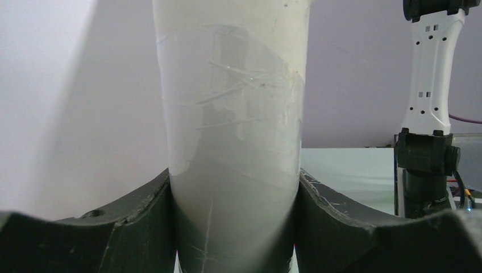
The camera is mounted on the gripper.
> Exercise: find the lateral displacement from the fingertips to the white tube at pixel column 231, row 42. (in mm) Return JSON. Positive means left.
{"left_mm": 1}
